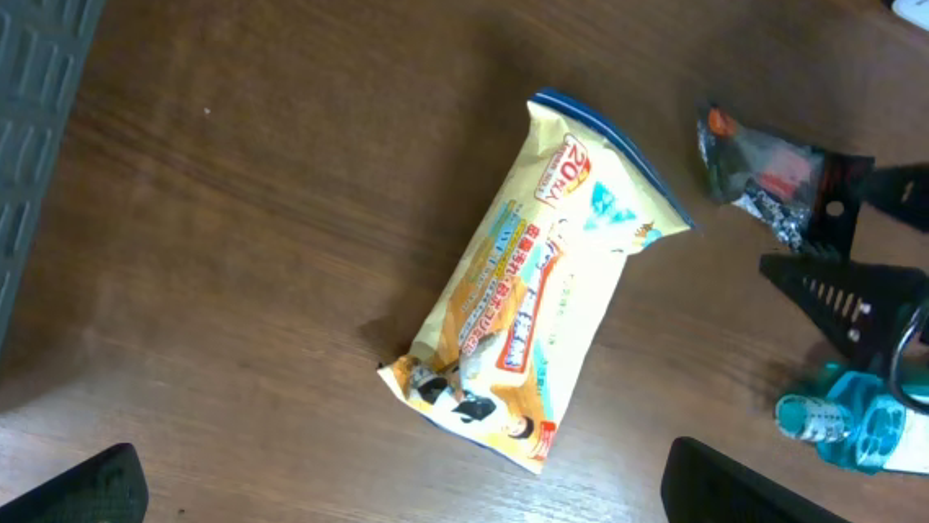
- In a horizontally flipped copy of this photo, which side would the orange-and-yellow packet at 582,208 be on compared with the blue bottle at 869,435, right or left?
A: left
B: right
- B: right
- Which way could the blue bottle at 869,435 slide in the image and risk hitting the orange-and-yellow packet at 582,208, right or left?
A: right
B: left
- B: left
